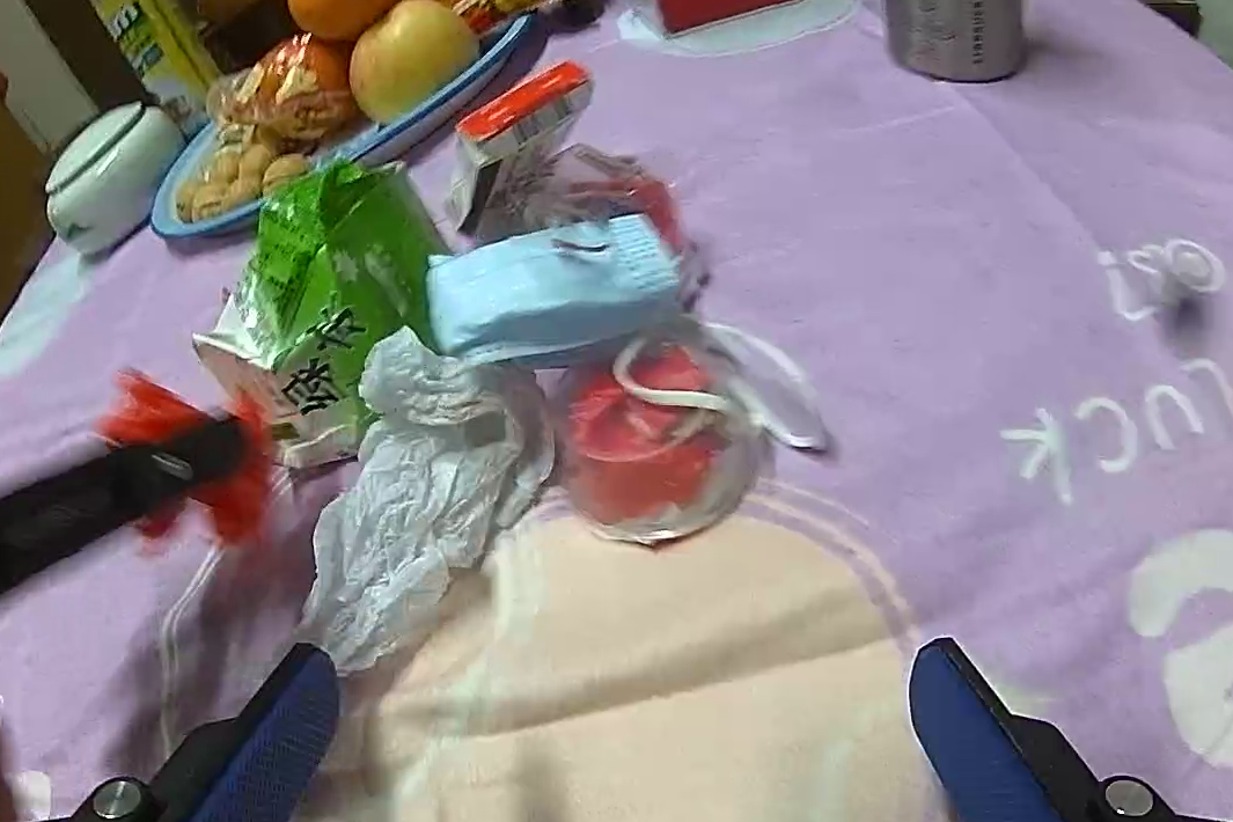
Question: If the camera pans left, does the blue fruit plate located at (376, 144) leave the frame earlier or later than whatever is at the centre right now?
Answer: Later

Question: Seen through the front of a slide of this image, which side holds the blue fruit plate located at (376, 144), right or left?
Answer: Left

